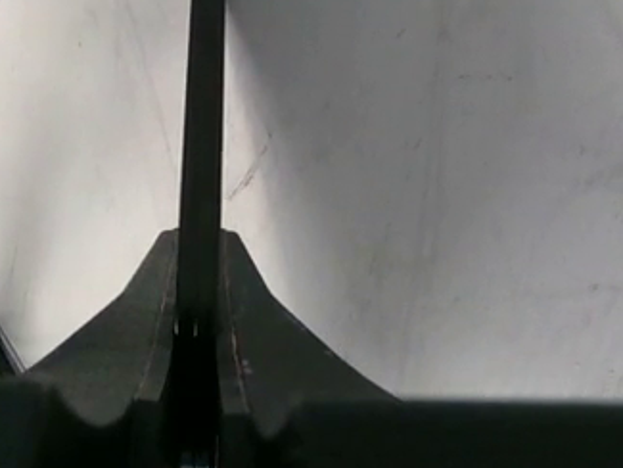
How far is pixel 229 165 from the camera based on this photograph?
385 mm

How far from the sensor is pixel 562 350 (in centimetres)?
25.1

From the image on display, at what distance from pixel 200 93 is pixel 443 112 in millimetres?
185

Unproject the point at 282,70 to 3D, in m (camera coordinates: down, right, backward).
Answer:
(-0.079, -0.014, -0.355)

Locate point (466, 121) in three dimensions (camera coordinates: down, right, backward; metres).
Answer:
(-0.041, 0.055, -0.278)

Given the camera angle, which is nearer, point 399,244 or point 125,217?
point 399,244

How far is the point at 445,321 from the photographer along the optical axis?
0.932 ft

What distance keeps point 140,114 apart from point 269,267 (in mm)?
160

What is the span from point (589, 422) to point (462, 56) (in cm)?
25.7

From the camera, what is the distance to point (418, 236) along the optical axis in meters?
0.29

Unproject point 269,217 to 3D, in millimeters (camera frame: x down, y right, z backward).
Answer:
(-8, -21, -361)

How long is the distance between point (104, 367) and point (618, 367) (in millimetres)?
194

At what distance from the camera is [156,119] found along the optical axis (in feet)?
1.46

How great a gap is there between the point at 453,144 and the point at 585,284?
68mm

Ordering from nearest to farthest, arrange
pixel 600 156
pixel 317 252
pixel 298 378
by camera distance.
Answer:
pixel 298 378
pixel 600 156
pixel 317 252

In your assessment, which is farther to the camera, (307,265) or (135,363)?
(307,265)

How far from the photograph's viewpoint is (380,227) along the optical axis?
308mm

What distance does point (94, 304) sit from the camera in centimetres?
49.5

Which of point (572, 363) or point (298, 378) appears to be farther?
point (572, 363)

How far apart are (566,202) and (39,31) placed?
48.9 cm

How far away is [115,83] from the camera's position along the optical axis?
48.6 centimetres

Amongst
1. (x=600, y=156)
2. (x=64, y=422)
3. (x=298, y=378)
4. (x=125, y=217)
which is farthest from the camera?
(x=125, y=217)

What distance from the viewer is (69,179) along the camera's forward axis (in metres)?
0.54
